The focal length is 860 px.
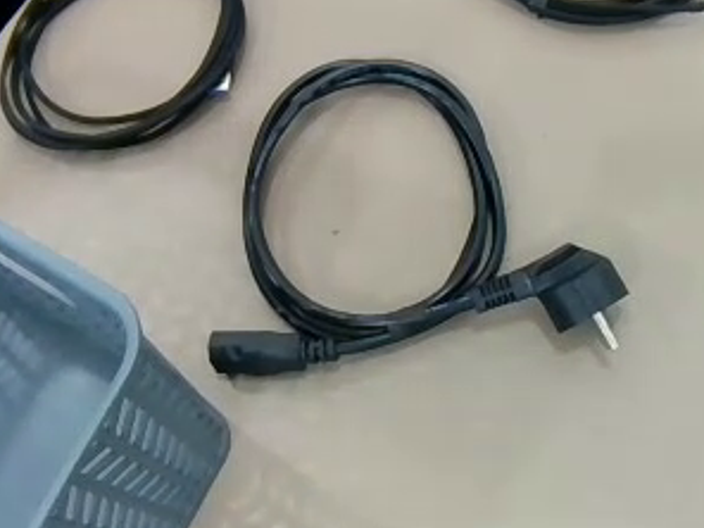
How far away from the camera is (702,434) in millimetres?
360

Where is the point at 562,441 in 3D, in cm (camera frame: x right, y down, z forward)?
(9.4, 7.9, 37.3)

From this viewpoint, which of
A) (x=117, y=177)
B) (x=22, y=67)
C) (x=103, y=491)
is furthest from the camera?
(x=22, y=67)

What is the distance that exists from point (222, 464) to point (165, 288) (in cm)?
10.1

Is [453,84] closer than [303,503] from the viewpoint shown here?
No

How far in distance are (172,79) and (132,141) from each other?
0.05 metres

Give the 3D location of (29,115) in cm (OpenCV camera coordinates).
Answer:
(-20.3, -9.4, 51.1)

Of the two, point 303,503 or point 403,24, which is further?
point 403,24

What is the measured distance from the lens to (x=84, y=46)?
537mm

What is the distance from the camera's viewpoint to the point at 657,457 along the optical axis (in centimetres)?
36.0

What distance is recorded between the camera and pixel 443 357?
401 mm

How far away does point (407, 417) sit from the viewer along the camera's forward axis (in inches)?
15.45

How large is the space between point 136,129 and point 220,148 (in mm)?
51

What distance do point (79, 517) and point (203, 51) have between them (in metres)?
0.31

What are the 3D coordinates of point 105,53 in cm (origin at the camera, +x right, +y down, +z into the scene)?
(-16.0, -13.6, 53.0)

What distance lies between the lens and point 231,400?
0.41 meters

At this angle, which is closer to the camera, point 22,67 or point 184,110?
point 184,110

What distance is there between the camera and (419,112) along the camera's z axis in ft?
1.51

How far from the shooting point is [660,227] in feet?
1.33

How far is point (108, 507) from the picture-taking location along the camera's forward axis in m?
0.32

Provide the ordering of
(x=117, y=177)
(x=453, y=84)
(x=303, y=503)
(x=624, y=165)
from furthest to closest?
(x=117, y=177) → (x=453, y=84) → (x=624, y=165) → (x=303, y=503)

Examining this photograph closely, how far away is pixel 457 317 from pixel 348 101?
0.14 m

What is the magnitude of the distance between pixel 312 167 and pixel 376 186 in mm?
38
